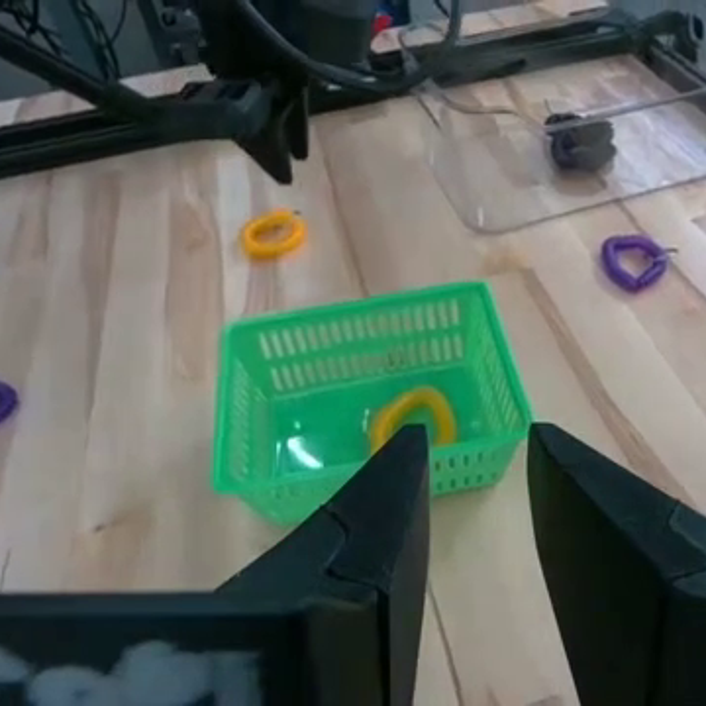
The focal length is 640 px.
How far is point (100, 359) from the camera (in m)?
0.430
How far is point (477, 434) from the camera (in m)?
0.363
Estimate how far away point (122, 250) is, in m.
0.516
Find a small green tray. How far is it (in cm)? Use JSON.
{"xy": [365, 403], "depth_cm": 38.6}
